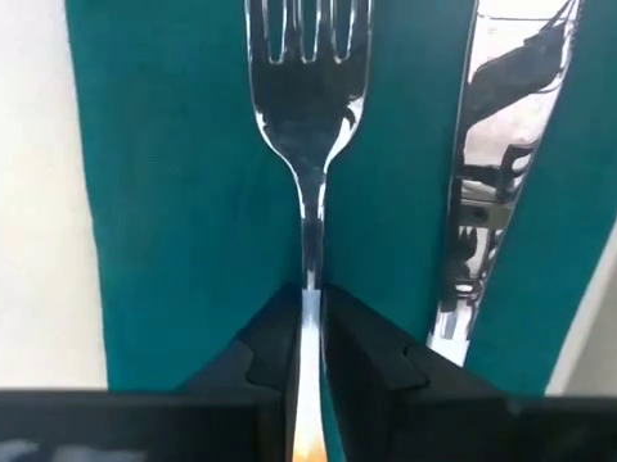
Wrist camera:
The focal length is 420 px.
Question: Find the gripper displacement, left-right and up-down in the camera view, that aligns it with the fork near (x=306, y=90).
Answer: left by 0.3cm; up by 5.2cm

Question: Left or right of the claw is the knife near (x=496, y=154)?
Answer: right

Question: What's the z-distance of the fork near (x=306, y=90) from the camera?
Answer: 8.7cm

